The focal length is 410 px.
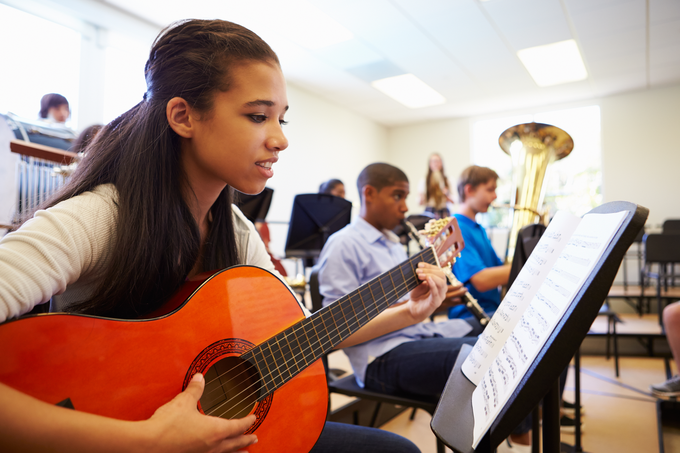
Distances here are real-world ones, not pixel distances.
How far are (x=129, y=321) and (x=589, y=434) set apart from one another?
8.10 ft

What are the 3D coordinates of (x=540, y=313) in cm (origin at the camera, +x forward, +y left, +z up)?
(60, -29, -13)

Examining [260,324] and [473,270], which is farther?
[473,270]

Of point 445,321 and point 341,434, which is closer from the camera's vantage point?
point 341,434

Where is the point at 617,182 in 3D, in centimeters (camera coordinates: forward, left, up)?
(721, -487, 78)

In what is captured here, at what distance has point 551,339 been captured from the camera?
507 mm

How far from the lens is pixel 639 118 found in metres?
7.12

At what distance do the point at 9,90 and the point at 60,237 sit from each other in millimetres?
4388

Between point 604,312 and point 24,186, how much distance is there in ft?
11.3

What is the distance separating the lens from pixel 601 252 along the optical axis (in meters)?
0.52

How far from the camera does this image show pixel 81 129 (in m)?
4.20

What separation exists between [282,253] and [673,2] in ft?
19.6

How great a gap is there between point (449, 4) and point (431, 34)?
68 centimetres

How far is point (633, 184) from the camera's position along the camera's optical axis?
712 centimetres

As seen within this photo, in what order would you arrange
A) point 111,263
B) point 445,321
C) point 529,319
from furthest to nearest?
point 445,321
point 111,263
point 529,319

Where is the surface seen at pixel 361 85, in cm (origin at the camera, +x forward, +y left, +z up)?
(691, -36, 237)

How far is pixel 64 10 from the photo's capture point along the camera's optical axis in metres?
4.15

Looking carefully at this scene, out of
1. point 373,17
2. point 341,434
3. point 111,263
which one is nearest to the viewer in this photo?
point 111,263

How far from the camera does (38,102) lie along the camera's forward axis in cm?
413

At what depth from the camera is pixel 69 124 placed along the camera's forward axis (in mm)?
4172

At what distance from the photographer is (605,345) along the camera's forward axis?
3762 millimetres

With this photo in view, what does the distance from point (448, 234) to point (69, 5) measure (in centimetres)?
471

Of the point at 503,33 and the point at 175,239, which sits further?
the point at 503,33
